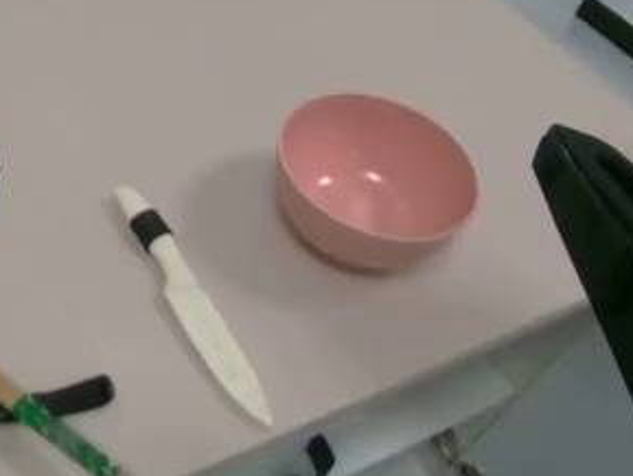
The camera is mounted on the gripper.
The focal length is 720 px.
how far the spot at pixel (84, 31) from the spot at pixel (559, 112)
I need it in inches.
Around 18.8 inches
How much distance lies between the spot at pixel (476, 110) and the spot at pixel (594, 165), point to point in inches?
Around 24.2 inches
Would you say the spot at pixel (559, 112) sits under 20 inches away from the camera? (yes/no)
No
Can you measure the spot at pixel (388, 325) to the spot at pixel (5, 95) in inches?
Around 14.1 inches
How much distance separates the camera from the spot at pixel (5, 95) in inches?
Around 21.9 inches
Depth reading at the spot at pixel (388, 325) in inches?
Around 20.1 inches
